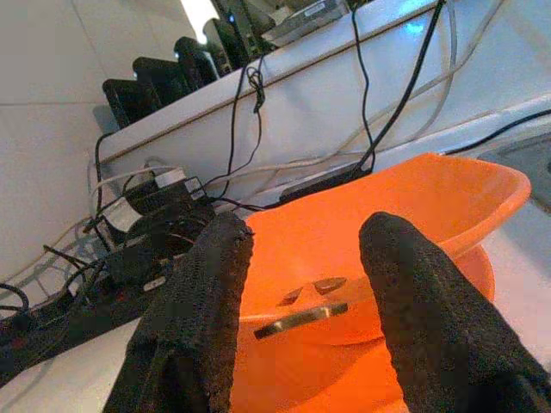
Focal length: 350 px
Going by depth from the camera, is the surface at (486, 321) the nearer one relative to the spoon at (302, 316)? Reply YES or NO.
YES

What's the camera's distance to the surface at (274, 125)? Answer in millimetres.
571 mm.

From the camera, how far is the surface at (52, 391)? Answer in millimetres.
286 mm.

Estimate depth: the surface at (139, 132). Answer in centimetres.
It's 64.0 cm away.

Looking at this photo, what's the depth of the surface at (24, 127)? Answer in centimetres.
It's 58.6 cm away.

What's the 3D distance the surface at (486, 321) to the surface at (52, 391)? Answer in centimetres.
Straight line: 34.5 cm.

